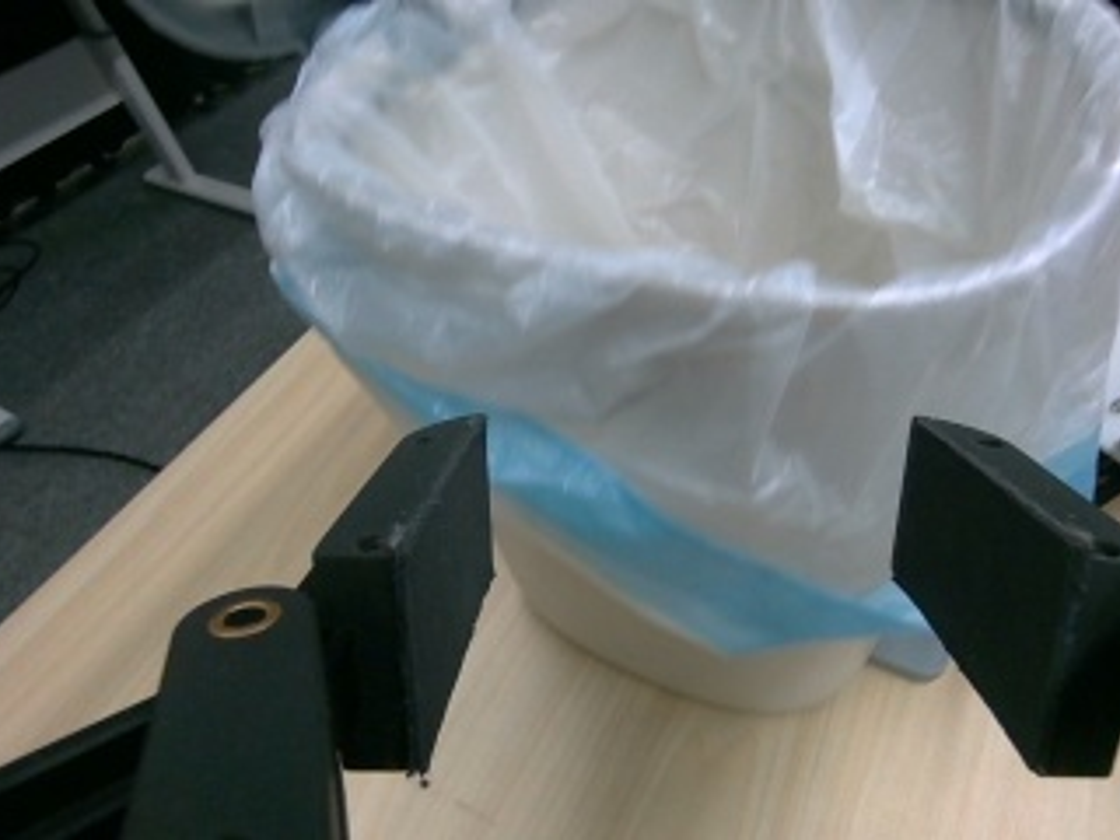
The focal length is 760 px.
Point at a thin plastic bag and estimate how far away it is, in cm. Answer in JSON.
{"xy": [698, 232], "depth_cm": 34.0}
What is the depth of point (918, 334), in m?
0.138
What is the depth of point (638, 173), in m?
0.326
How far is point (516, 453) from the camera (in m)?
0.182
